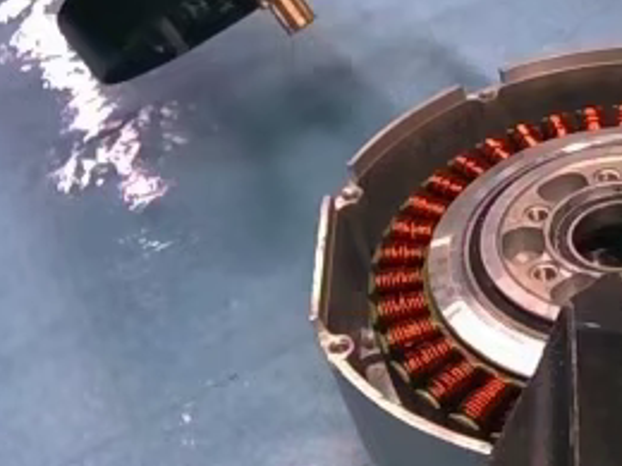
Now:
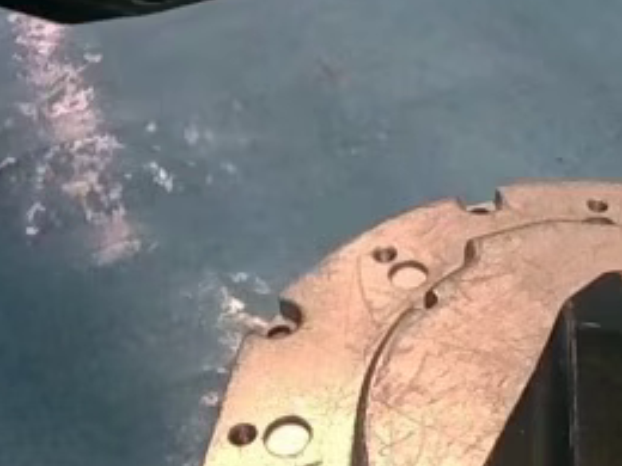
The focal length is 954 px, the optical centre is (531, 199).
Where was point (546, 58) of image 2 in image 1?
out of view
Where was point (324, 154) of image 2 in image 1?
[369, 66]
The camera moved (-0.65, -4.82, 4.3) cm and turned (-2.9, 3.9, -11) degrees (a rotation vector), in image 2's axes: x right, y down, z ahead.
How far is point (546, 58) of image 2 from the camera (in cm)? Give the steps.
In image 1: out of view, so can't triangulate
Depth ≈ 23.9 cm
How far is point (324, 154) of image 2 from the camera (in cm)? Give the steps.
In image 1: (369, 66)
Lens distortion: small
With the camera's turn undone = (369, 66) rotated by (2.9, -3.9, 11) degrees = (334, -21)
Shift in y = -21 − 154 = -175 px
Pixels from centre = -21 − 199 = -220 px
Depth = (focal length × move down − pixels from centre × move ahead) ÷ shift = (954 × (-4.82) − (-220) × 4.3) ÷ (-175) = (-4598.28 − (-946)) ÷ (-175) = -3652.28 ÷ (-175) = 20.9 cm
